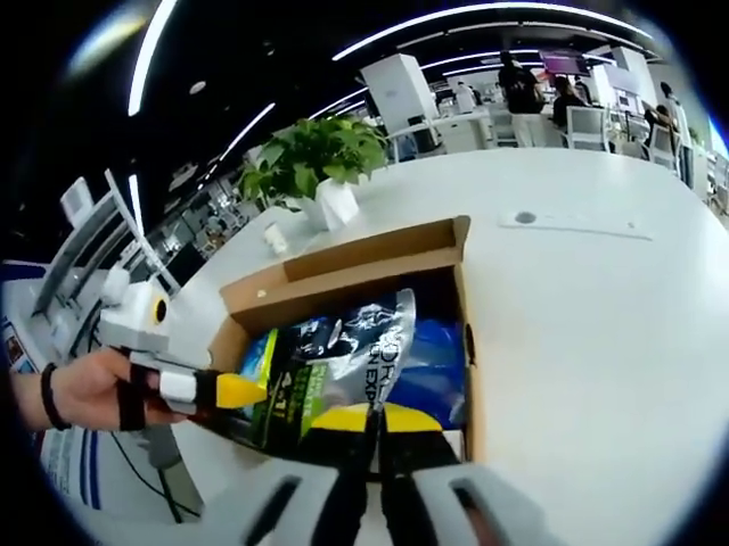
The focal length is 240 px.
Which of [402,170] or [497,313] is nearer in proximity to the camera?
[497,313]

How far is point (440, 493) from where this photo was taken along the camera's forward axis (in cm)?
4.5

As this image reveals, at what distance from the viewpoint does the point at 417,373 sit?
161 millimetres

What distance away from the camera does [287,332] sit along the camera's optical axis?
0.201m

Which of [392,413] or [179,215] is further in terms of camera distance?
[179,215]

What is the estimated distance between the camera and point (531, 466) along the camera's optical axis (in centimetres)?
11.5

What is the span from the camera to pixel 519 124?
1.676m

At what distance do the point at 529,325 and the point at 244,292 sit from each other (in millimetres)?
370

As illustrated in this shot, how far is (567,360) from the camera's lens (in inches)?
6.31

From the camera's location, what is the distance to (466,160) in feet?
2.252

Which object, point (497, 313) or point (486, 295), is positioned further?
point (486, 295)

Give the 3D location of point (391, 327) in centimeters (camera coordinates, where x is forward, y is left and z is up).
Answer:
(14.2, -1.0, -2.1)

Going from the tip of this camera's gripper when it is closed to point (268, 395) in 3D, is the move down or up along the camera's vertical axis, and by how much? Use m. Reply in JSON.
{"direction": "down", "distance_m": 0.033}

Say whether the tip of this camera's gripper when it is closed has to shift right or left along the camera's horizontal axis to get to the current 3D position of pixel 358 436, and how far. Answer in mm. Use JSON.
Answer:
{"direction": "left", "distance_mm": 18}

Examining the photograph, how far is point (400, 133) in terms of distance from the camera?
3067 millimetres

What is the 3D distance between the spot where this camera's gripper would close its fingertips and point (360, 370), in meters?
0.023

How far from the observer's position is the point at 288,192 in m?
0.510

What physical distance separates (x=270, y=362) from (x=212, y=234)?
565.9 centimetres

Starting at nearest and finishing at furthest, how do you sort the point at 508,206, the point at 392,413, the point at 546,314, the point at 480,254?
1. the point at 392,413
2. the point at 546,314
3. the point at 480,254
4. the point at 508,206

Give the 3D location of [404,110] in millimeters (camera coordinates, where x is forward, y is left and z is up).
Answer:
(3996, -633, 3868)

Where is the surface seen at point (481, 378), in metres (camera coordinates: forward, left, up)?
(0.192, -0.096, -0.077)

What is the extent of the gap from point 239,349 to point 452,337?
27.1cm

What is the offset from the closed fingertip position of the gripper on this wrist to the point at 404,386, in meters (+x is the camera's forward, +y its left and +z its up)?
(0.031, -0.010, -0.010)

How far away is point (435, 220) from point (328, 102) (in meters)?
6.288

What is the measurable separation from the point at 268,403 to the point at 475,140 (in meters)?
3.180

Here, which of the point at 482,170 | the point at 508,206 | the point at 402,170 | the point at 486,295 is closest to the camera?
the point at 486,295

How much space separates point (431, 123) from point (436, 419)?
352.9cm
